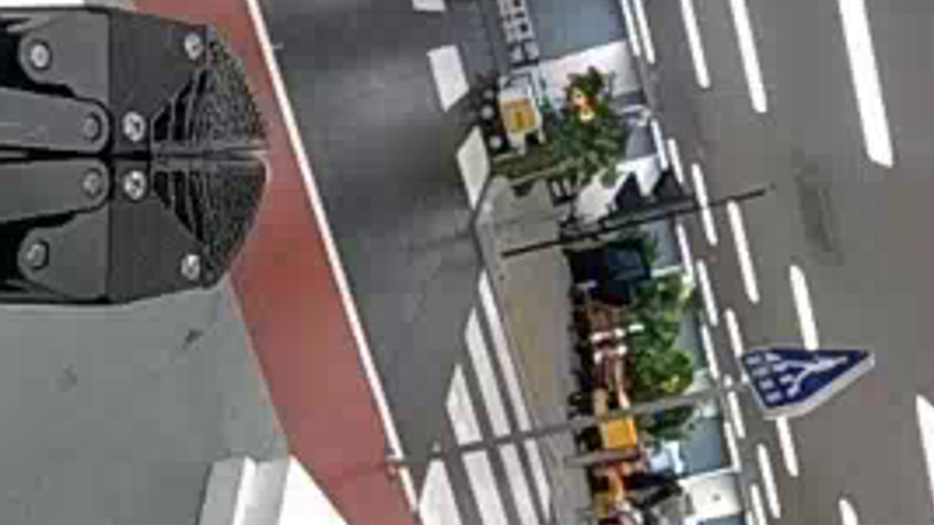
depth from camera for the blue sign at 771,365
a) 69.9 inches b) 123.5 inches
b

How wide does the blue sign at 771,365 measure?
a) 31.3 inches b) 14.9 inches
b

